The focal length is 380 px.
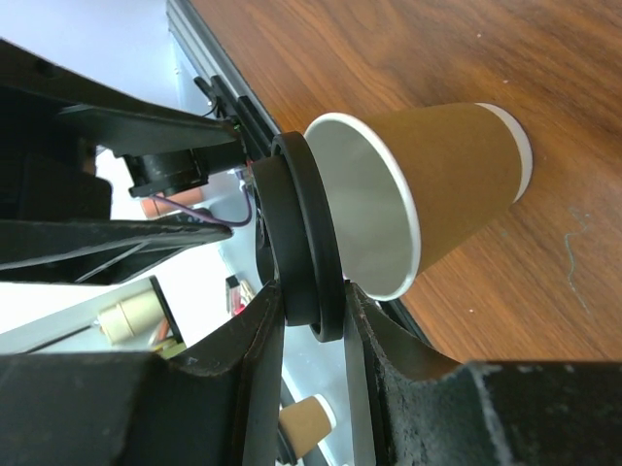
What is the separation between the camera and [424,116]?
0.167 m

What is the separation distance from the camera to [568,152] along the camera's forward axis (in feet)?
0.567

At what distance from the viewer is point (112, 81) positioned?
652 millimetres

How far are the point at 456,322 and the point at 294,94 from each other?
25.3 centimetres

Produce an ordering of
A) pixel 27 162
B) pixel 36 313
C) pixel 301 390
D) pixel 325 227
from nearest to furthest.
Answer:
pixel 325 227 → pixel 27 162 → pixel 301 390 → pixel 36 313

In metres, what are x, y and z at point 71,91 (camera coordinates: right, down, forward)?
(-0.107, -0.064, 0.163)

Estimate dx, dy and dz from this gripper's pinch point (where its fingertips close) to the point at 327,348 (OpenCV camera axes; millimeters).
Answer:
(13, 137, 395)

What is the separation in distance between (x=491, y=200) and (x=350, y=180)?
2.84 inches

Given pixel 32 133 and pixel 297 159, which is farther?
pixel 32 133

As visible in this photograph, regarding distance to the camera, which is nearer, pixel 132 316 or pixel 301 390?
pixel 301 390

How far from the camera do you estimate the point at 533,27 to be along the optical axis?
0.166 metres

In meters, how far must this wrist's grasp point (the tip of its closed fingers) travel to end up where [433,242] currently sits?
0.050

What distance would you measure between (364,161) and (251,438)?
0.537ft

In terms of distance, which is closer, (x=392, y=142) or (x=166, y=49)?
(x=392, y=142)

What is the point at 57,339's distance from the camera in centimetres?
236.0

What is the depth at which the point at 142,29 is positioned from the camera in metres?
0.613

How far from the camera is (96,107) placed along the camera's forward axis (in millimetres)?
167

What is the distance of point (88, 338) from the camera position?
2423 millimetres

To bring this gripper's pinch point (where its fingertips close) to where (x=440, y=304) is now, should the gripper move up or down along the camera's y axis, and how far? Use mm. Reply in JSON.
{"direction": "down", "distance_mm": 33}

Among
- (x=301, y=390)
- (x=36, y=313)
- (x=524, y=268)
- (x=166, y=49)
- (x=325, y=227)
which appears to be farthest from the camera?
(x=36, y=313)

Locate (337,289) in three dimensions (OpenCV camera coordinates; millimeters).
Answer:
(6, 17, 128)

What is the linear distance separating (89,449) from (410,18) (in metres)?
0.250

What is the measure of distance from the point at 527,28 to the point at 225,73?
1.371 ft

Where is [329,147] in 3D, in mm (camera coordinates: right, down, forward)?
(6, -46, 192)

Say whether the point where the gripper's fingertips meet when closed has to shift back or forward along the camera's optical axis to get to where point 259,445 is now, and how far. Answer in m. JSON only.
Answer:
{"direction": "back", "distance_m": 0.072}

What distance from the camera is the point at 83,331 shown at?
7.950ft

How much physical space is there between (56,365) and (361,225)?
17.9cm
